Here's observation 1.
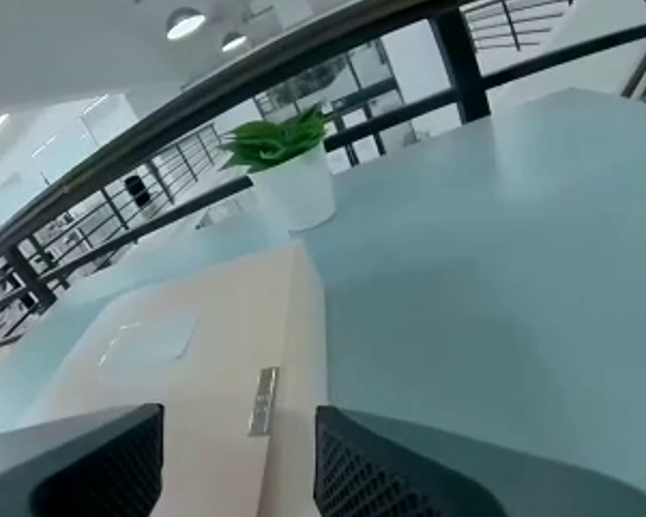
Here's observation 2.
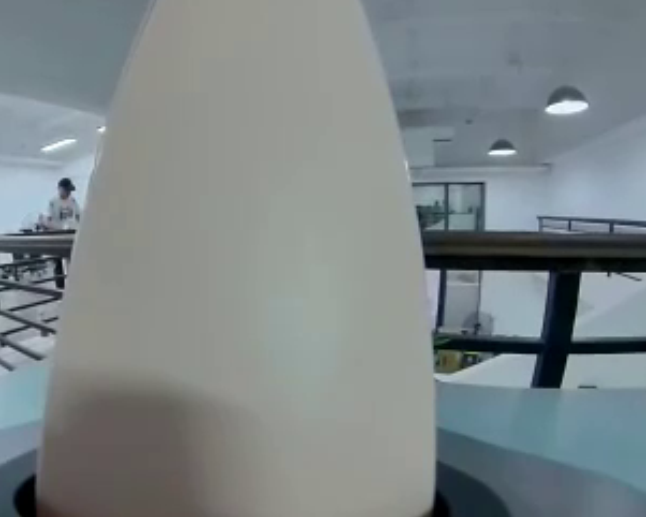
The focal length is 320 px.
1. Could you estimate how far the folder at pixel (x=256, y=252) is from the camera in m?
0.056 m.
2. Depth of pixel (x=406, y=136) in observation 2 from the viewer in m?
5.435 m.
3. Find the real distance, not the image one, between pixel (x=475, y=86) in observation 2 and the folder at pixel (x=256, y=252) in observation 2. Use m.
5.407 m.
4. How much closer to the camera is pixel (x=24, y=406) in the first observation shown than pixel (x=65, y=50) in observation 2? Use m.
1.411 m.
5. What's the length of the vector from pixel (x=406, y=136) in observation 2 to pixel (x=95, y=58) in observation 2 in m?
4.787 m.
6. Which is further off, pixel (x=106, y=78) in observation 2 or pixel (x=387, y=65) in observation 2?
Pixel (x=387, y=65) in observation 2.
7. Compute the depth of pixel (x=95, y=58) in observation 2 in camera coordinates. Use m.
1.965 m.
